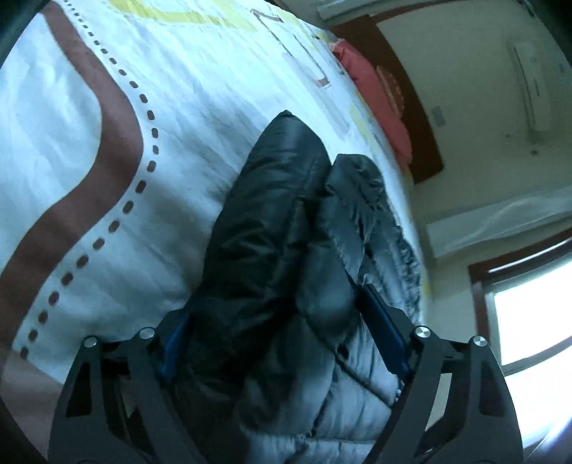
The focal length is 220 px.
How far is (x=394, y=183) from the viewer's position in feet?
2.859

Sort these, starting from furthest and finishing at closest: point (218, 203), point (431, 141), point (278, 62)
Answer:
point (431, 141) > point (278, 62) > point (218, 203)

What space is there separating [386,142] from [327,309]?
1.230 m

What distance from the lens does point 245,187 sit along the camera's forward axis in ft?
0.395

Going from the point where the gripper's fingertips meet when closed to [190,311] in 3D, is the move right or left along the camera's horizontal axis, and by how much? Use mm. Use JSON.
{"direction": "left", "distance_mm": 43}

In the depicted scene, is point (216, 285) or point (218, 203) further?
point (218, 203)

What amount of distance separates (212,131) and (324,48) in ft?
3.195

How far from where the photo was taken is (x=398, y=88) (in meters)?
1.077

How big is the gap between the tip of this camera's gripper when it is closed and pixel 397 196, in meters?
0.881

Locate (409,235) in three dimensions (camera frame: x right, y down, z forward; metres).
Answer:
(0.545, 0.023, 0.858)

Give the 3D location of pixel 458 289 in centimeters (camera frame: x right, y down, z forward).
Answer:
(93.5, 32.0, 88.5)

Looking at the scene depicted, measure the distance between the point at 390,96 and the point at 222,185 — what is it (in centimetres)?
139.4

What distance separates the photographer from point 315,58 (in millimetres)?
469

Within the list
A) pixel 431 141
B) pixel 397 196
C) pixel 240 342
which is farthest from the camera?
pixel 431 141

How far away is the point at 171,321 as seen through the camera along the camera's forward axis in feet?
0.251

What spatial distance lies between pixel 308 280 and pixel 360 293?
34 mm

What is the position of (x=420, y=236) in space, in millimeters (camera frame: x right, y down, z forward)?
(872, 36, 1228)

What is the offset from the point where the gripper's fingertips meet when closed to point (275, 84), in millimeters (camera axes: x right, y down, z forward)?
(-12, -199, 75)

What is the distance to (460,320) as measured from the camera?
0.772 meters

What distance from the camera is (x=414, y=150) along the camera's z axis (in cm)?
153.9

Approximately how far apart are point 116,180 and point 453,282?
1.355 meters

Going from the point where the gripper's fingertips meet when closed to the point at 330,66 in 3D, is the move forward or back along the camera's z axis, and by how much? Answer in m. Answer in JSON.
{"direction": "forward", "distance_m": 0.482}

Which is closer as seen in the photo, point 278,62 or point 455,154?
point 278,62

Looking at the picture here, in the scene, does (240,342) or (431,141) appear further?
(431,141)

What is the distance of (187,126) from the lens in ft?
0.353

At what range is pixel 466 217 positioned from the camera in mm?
830

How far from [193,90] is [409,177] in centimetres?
181.2
